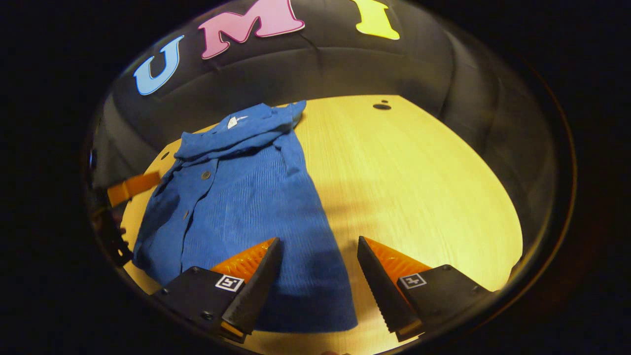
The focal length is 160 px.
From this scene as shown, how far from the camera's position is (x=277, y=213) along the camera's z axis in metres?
0.184

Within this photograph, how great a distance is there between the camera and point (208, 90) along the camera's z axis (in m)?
0.384

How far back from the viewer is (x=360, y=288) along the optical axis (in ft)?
0.378

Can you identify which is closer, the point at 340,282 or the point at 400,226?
the point at 340,282

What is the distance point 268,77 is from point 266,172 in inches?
16.37

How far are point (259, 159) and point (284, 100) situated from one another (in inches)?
14.19

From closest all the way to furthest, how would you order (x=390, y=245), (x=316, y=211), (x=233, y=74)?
(x=390, y=245) < (x=316, y=211) < (x=233, y=74)

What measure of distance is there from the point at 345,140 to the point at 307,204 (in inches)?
6.38

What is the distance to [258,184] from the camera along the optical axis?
22.2 centimetres

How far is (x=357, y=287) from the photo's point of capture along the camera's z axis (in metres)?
0.117

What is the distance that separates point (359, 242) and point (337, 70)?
21.48 inches

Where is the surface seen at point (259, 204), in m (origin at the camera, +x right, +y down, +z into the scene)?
(-0.076, 0.035, 0.196)

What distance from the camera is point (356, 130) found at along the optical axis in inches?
11.86

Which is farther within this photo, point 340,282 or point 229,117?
point 229,117

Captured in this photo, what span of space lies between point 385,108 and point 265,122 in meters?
0.330

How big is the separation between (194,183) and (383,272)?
0.349m

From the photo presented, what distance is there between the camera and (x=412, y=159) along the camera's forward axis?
0.223m

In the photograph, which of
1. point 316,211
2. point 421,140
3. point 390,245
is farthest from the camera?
point 421,140

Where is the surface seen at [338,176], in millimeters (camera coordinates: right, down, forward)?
(31, -8, 220)

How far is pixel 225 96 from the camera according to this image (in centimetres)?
43.1

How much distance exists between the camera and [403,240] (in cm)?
14.1

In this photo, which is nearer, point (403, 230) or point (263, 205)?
point (403, 230)

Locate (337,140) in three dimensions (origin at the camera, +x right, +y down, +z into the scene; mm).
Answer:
(39, -86, 284)
